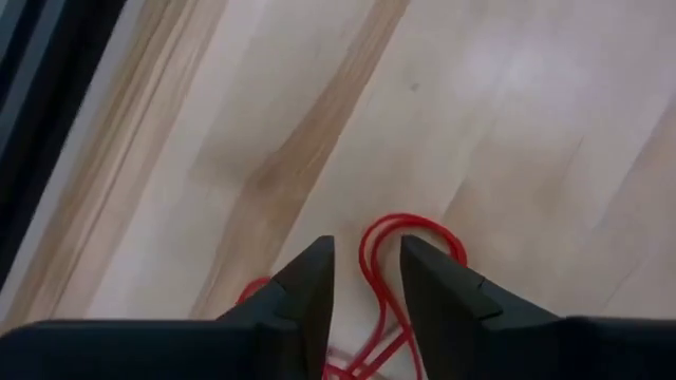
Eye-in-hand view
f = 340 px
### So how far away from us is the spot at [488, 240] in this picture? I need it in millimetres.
113 millimetres.

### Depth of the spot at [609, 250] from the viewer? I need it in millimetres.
108 millimetres.

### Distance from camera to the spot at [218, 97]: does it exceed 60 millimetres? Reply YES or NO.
YES.

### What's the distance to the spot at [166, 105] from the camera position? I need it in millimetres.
124 millimetres.

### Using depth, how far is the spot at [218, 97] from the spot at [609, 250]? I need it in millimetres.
141 millimetres.

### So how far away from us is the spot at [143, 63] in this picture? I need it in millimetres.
125 millimetres.

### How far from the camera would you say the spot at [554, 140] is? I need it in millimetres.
109 millimetres.

